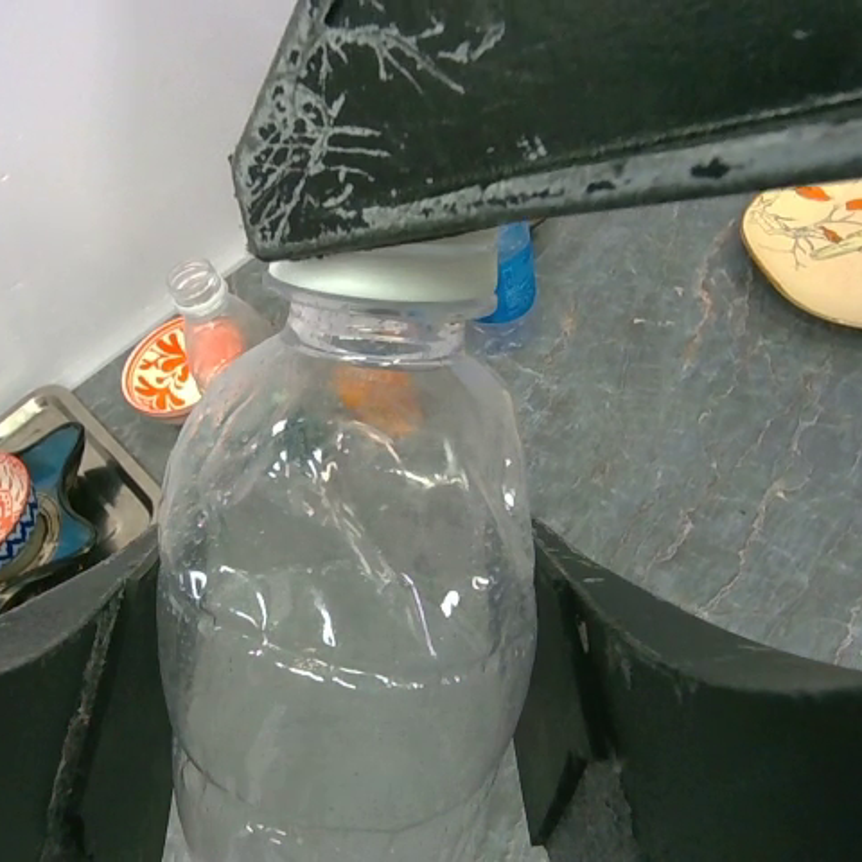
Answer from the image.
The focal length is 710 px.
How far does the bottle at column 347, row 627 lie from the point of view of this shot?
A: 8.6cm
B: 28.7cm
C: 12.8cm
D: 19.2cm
A
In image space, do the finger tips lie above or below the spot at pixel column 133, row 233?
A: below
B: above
A
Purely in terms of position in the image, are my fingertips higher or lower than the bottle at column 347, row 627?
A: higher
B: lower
A
